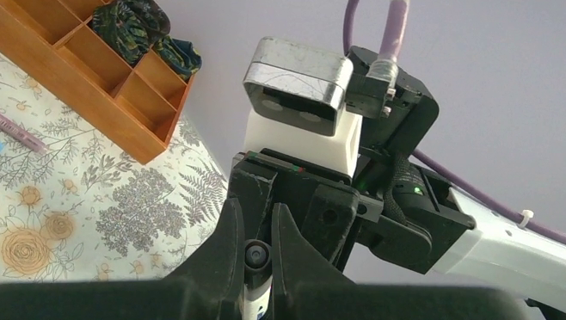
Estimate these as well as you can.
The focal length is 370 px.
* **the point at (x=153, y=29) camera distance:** 0.56 m
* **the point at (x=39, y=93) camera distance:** 0.41 m
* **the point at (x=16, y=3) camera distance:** 0.44 m
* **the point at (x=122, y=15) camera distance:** 0.52 m
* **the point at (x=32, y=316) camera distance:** 0.03 m
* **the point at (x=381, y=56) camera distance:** 0.17 m
